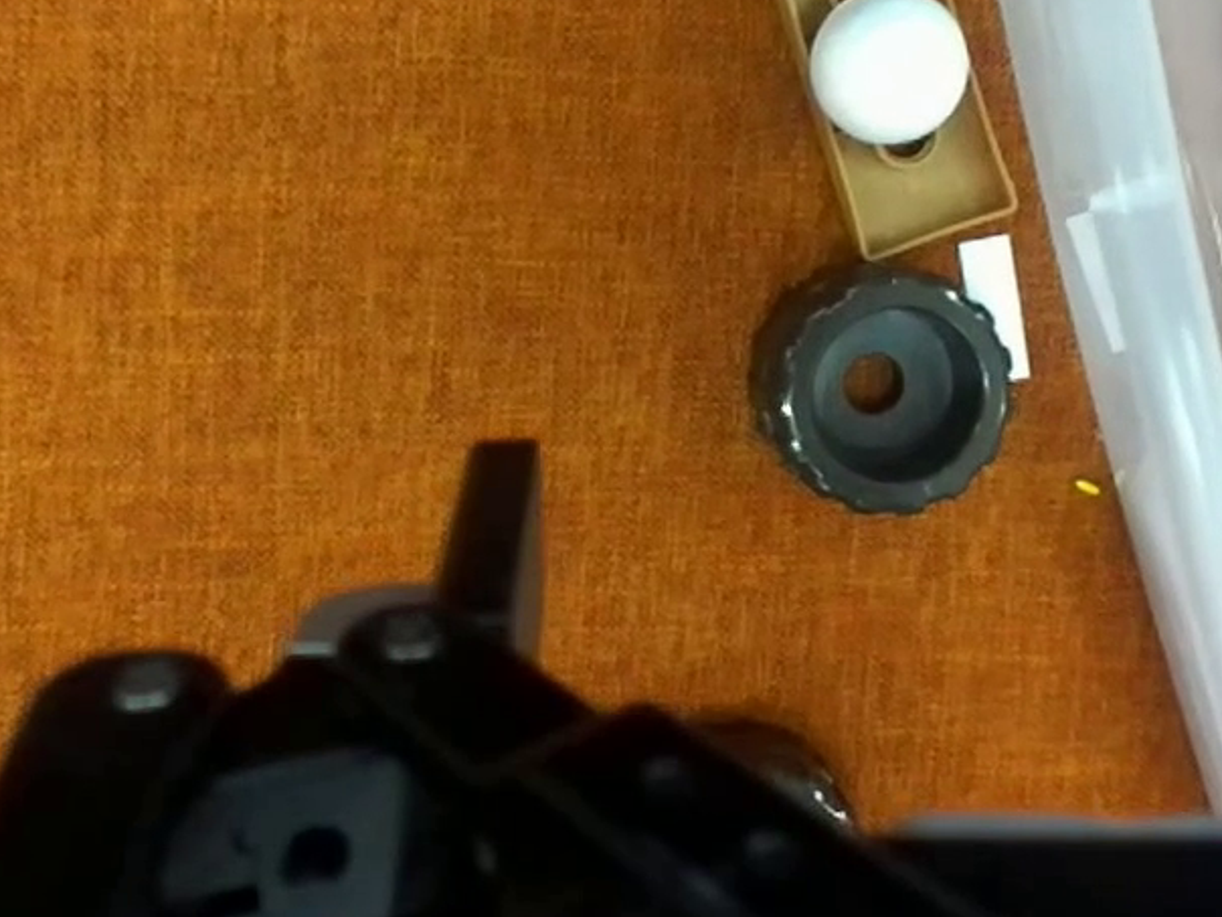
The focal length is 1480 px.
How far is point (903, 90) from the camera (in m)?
0.340
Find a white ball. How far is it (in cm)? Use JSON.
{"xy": [889, 43], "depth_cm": 33.8}
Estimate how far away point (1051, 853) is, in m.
0.095
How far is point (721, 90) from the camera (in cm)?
37.0
